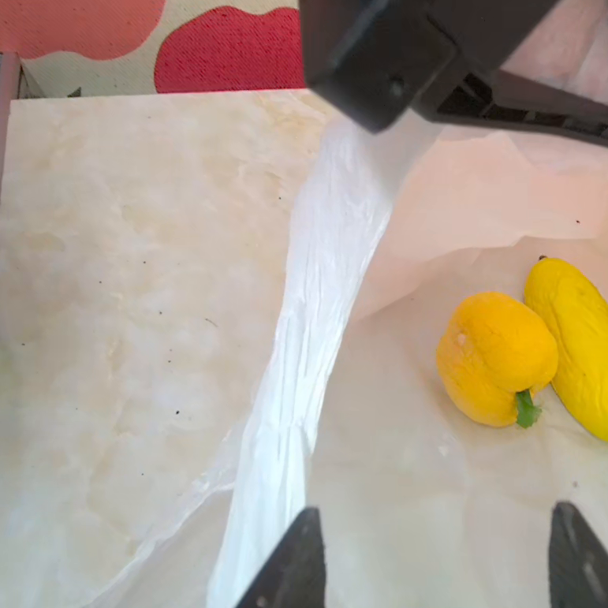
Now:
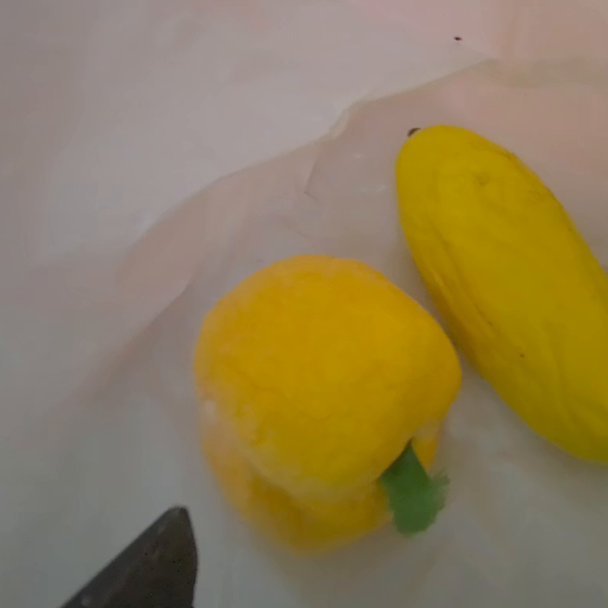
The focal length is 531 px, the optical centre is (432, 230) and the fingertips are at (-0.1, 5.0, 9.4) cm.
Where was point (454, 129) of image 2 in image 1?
[567, 264]
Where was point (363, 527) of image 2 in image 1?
[502, 418]
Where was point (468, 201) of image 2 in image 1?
[572, 299]
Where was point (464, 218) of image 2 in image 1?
[569, 305]
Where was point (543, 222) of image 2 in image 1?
[605, 320]
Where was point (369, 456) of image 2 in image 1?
[519, 380]
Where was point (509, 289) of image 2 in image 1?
[584, 343]
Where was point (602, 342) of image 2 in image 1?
out of view
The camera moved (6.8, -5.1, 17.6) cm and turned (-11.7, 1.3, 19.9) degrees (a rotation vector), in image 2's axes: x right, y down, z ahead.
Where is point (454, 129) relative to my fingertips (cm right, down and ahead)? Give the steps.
Same point in image 1: (567, 264)
Lens distortion: small
With the camera's turn undone = (567, 264) rotated by (11.7, -1.3, -19.9) degrees = (541, 111)
Disparity in x = 541 - 454 = 87 px
Pixels from centre = 541 - 432 = 109 px
Depth = (focal length × move right - pixels from centre × move ahead) / disparity = (531 × 6.8 - 109 × 17.6) / 87 = (3610.8 - 1918.4) / 87 = 1692.4 / 87 = 19.5 cm
Right of the camera ≈ 0.8 cm
Down from the camera ≈ -3.5 cm
Offset = (right, down, depth) - fingertips = (0.8, -3.5, 19.5) - (-0.1, 5.0, 9.4) = (0.9, -8.5, 10.1) cm
Between the fingers? no
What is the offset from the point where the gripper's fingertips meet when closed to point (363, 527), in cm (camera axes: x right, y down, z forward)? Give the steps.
Same point in image 1: (502, 418)
Lens distortion: small
With the camera's turn undone = (502, 418) rotated by (11.7, -1.3, -19.9) degrees = (526, 274)
Disparity in y = 274 - 527 = -253 px
Pixels from centre = 274 - 230 = 44 px
Depth = (focal length × move down - pixels from centre × move ahead) / disparity = (531 × (-5.1) - 44 × 17.6) / (-253) = (-2708.1 - 774.4) / (-253) = -3482.5 / (-253) = 13.8 cm
Right of the camera ≈ -1.8 cm
Down from the camera ≈ 7.3 cm
Offset = (right, down, depth) - fingertips = (-1.8, 7.3, 13.8) - (-0.1, 5.0, 9.4) = (-1.7, 2.3, 4.4) cm
Between the fingers? no
